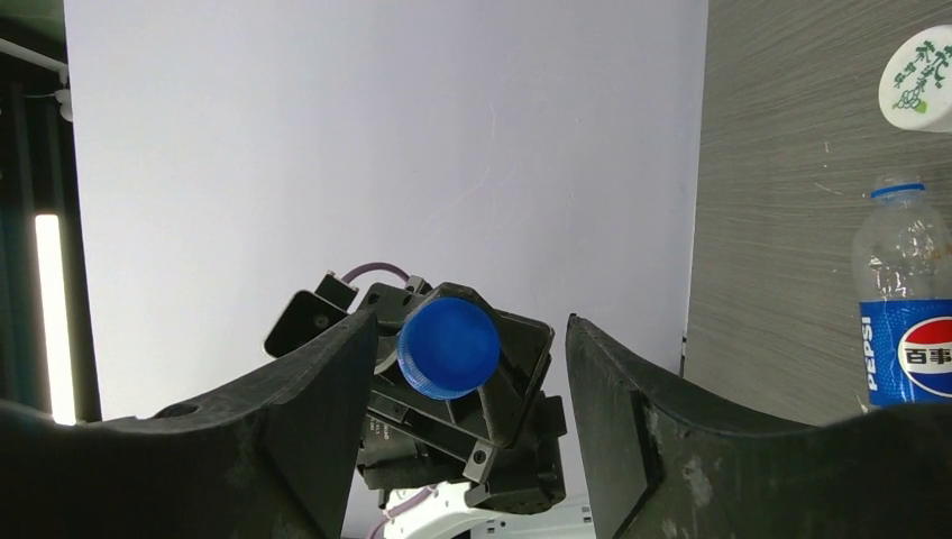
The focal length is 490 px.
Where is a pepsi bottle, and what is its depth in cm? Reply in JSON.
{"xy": [900, 241], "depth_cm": 34.6}
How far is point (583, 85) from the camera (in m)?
0.758
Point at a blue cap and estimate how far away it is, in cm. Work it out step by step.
Position in the image: (447, 341)
Opposite edges: (402, 371), (493, 325)
Apparent size = √((493 - 402)² + (371 - 325)²) = 102 px
Physical size ≈ 3.1 cm
Depth = focal length × physical size / apparent size = 490 × 3.1 / 102 = 14.9 cm
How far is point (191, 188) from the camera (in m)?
0.737
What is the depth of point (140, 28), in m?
0.702
